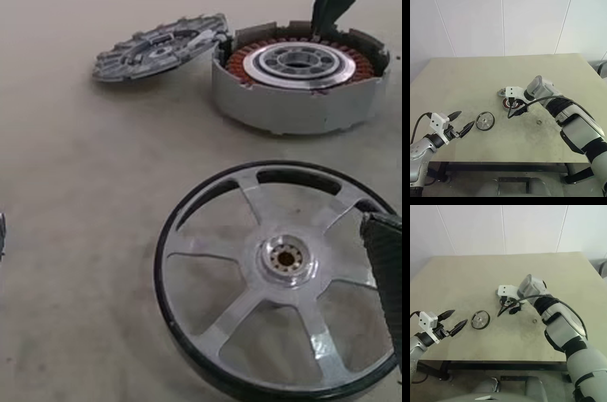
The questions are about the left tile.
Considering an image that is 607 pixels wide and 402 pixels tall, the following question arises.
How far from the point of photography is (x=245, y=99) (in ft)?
0.931

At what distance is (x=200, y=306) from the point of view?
189mm

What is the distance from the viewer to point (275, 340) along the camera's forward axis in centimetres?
18.4

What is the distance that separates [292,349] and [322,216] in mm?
49

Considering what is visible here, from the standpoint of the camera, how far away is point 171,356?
0.182 m

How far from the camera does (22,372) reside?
0.177m

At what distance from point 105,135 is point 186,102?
57 mm

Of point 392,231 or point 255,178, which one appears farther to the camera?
point 255,178

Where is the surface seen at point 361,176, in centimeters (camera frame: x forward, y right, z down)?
(25.9, 7.4, -1.2)

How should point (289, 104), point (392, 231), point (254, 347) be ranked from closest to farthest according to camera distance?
1. point (392, 231)
2. point (254, 347)
3. point (289, 104)

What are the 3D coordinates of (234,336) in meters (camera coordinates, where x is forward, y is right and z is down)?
(0.185, 0.011, 0.046)

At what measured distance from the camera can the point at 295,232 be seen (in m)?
0.193

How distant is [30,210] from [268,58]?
6.26 inches

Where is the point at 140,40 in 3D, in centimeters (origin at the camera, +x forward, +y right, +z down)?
(33.7, -3.9, -10.3)

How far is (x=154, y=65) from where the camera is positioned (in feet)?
1.043

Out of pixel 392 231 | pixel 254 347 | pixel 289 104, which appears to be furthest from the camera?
pixel 289 104

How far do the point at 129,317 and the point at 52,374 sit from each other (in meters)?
0.034

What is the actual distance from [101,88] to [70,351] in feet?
0.637

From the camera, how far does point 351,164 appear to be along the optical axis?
26.7 cm

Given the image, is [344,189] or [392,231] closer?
[392,231]

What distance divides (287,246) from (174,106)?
0.152 m

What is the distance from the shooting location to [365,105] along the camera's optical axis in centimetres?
28.4

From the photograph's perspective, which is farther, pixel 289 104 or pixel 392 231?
pixel 289 104
